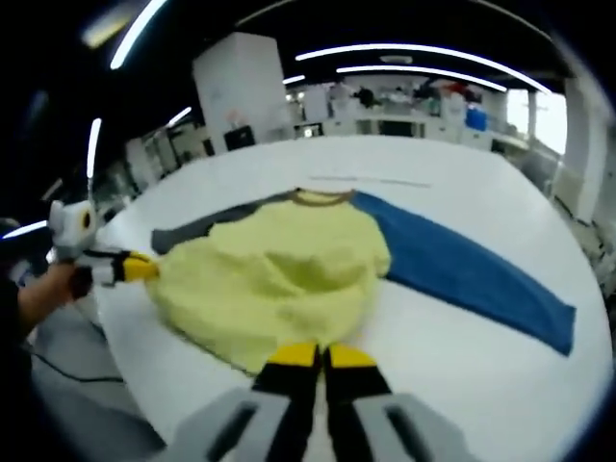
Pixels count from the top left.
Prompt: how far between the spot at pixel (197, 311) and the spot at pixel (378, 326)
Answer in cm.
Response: ~17.8 centimeters.

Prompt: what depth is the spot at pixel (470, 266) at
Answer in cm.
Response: ~20.1 centimeters.

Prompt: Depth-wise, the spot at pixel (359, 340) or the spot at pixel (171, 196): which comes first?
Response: The spot at pixel (359, 340).

